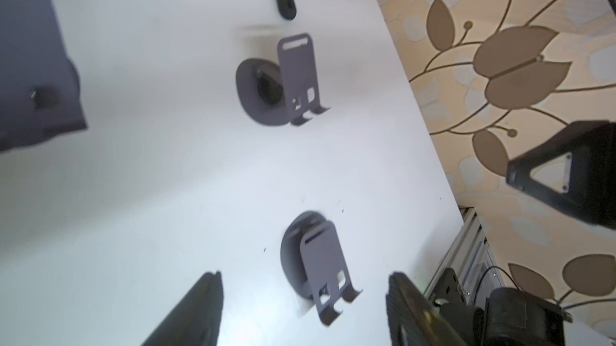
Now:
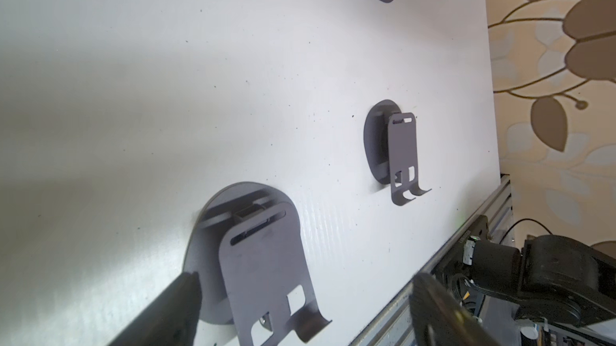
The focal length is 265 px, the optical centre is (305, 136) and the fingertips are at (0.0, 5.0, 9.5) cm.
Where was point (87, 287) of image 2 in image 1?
out of view
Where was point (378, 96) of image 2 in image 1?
[293, 214]
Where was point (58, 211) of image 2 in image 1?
out of view
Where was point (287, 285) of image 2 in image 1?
out of view
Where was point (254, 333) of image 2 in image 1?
out of view
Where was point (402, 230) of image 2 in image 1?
[344, 342]
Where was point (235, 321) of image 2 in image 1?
out of view
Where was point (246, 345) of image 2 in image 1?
out of view
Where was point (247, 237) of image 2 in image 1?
out of view
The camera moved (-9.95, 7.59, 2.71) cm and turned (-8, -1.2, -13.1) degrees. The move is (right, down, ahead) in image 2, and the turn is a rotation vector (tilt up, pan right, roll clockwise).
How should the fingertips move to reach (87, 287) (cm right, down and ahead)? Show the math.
Same point in image 1: out of view, so can't triangulate
Depth ≈ 12.7 cm
Right of the camera ≈ -10.5 cm
Down from the camera ≈ 6.8 cm
From the fingertips = (right, down, depth) − fingertips = (-10.5, 6.8, 12.7) − (0.0, 5.0, 9.5) = (-10.5, 1.8, 3.2) cm
Between the fingers? no
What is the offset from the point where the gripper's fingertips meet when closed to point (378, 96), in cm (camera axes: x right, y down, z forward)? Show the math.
Same point in image 1: (293, 214)
Lens distortion: small
Corrected for the turn = (293, 214) rotated by (8, 1.2, 13.1) degrees = (286, 171)
Shift in x = 286 − 378 = -92 px
Pixels from centre = 286 − 305 = -19 px
Depth = (focal length × move right − pixels from centre × move ahead) / shift = (265 × (-9.95) − (-19) × 2.71) / (-92) = (-2636.75 − (-51.49)) / (-92) = -2585.26 / (-92) = 28.1 cm
Right of the camera ≈ 7.8 cm
Down from the camera ≈ -4.1 cm
From the fingertips = (right, down, depth) − fingertips = (7.8, -4.1, 28.1) − (0.0, 5.0, 9.5) = (7.8, -9.1, 18.6) cm
Between the fingers? no
